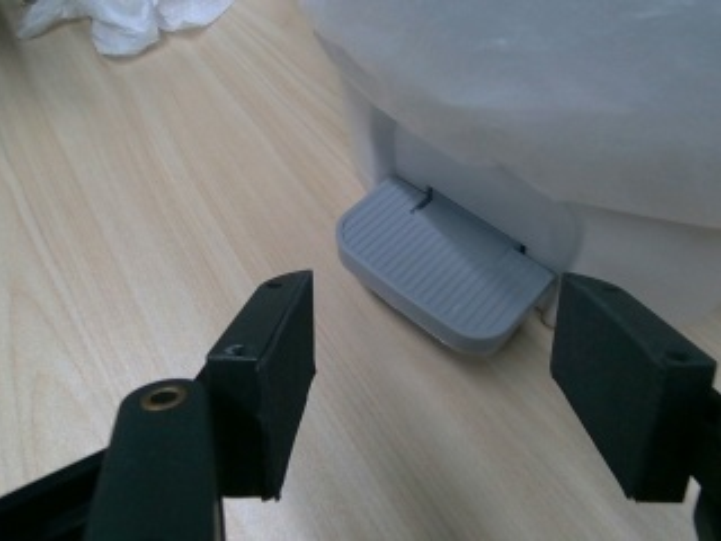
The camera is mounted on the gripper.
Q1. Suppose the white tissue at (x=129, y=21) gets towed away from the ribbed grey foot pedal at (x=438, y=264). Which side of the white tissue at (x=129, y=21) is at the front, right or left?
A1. Left

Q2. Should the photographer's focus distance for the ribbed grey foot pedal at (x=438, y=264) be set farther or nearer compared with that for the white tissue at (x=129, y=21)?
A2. Nearer

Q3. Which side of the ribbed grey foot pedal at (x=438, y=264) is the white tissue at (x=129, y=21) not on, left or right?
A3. Right

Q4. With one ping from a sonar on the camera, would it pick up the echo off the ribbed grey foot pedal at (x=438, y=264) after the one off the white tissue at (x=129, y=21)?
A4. No

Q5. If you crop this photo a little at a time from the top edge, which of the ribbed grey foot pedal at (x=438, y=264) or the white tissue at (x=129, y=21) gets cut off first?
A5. The white tissue

